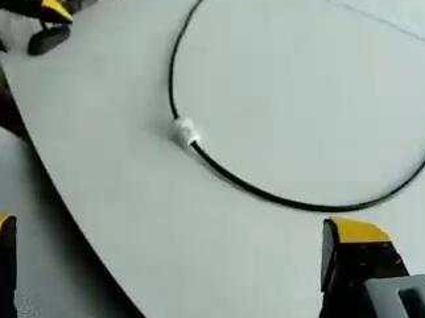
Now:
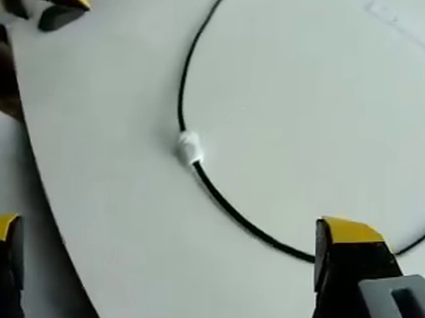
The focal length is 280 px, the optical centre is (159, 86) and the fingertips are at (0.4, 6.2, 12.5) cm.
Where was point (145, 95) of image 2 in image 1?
[138, 94]
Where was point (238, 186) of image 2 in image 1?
[236, 160]
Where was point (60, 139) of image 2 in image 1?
[64, 142]
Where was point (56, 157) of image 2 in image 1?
[62, 162]
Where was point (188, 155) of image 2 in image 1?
[186, 138]
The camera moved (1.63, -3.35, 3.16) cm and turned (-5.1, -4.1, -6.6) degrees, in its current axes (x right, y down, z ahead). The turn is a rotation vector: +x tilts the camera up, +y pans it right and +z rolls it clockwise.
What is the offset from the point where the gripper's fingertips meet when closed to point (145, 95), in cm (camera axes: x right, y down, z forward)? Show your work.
Match in image 1: (138, 94)
Lens distortion: small
Without the rotation = (138, 94) rotated by (5.1, 4.1, 6.6) degrees = (159, 68)
Shift in y = 68 − 95 = -27 px
Pixels from centre = 68 − 86 = -18 px
Depth = (focal length × move down − pixels from centre × move ahead) / shift = (280 × (-3.35) − (-18) × 3.16) / (-27) = (-938 − (-56.88)) / (-27) = -881.12 / (-27) = 32.6 cm
Right of the camera = (x − centre x) × depth / focal length = (145 − 159) × 32.6 / 280 = -1.6 cm
Down from the camera = (y − centre y) × depth / focal length = (95 − 86) × 32.6 / 280 = 1.0 cm
Offset = (right, down, depth) − fingertips = (-1.6, 1.0, 32.6) − (0.4, 6.2, 12.5) = (-2.0, -5.2, 20.1) cm
Would the fingertips close on that exact spot? no
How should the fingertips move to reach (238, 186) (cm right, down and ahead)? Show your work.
Match in image 1: (236, 160)
Lens distortion: too large to triangulate
Depth by eye ≈ 23.2 cm
Right of the camera ≈ 7.0 cm
Down from the camera ≈ 8.9 cm
Offset = (right, down, depth) − fingertips = (7.0, 8.9, 23.2) − (0.4, 6.2, 12.5) = (6.6, 2.7, 10.7) cm
Would the fingertips close on that exact spot? no
